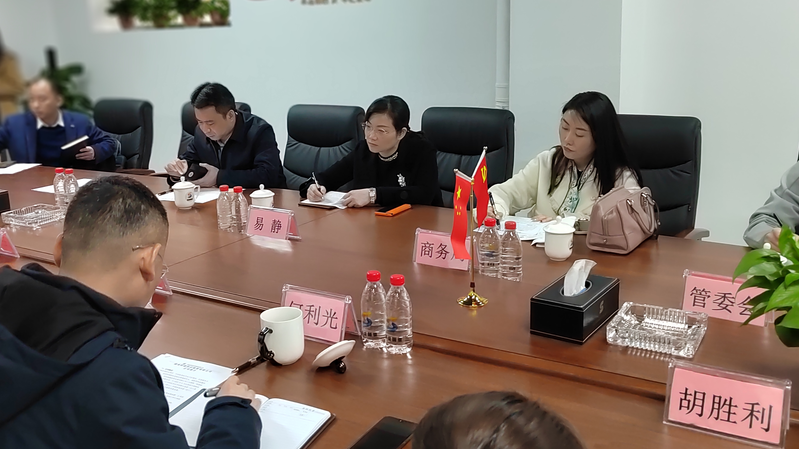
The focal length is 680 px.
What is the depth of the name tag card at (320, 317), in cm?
173.6
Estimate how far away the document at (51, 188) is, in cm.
381.1
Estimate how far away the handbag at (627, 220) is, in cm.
226.3
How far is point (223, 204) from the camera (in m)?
2.70
